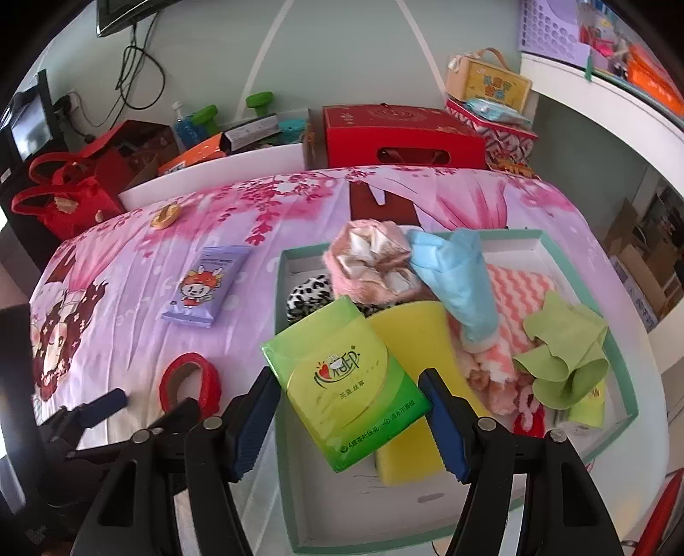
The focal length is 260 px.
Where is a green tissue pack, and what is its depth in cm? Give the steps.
Location: (350, 392)
Endpoints: (296, 412), (388, 351)
Size in pixels = √((388 − 296)² + (412 − 351)²) = 110 px
True size ≈ 4.4 cm
Depth = focal length × true size / size in pixels = 260 × 4.4 / 110 = 10.4 cm
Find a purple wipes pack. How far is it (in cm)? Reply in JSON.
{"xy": [196, 303], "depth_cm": 21.3}
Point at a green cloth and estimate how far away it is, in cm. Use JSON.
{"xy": [554, 365], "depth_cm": 13.1}
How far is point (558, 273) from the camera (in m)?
0.223
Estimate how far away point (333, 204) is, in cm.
31.9
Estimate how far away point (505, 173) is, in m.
0.487
